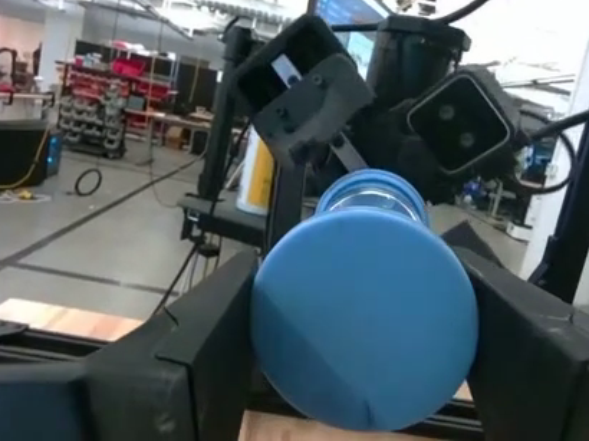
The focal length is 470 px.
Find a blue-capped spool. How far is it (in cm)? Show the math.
Location: (364, 310)
Opposite edges: (262, 370), (455, 256)
Span in pixels = sqrt((455 - 262)^2 + (370 - 256)^2) = 224 px
Real span: about 4.1 cm
Depth = focal length * real span / span in pixels = 470 * 4.1 / 224 = 8.6 cm
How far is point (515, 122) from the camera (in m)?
0.243
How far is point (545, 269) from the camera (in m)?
0.593
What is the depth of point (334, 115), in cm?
22.8
